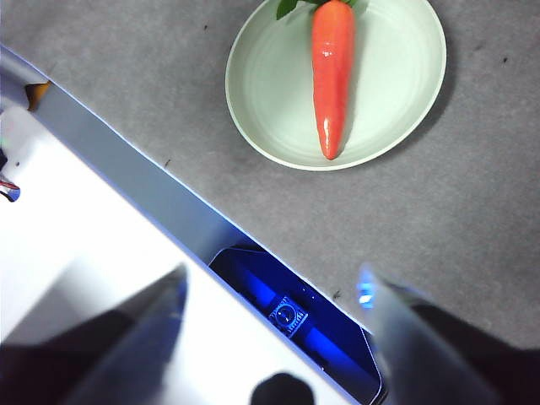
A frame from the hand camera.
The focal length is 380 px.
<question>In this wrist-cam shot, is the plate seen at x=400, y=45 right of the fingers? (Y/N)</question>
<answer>Y.</answer>
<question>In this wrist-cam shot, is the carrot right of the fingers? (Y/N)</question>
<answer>Y.</answer>
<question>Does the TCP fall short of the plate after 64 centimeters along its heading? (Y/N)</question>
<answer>N.</answer>
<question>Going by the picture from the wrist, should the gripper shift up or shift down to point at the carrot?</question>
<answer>Up.</answer>
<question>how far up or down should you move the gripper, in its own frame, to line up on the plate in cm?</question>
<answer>Up by 7.9 centimeters.</answer>
